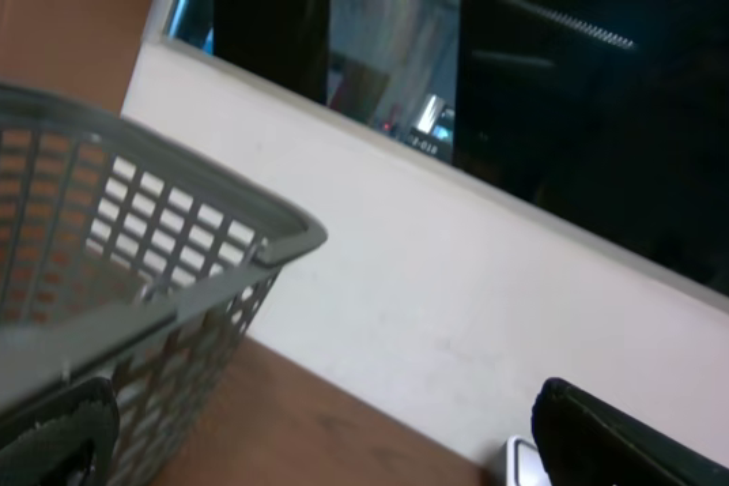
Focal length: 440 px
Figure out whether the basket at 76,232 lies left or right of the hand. Left, judging by the image.
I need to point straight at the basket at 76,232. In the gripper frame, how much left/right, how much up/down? The gripper should go 25.3 cm left and 11.4 cm down.
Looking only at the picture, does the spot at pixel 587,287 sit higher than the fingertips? Yes.
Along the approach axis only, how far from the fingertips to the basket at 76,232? 33.9 cm or so.
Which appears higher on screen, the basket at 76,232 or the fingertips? The basket at 76,232 is higher in the picture.
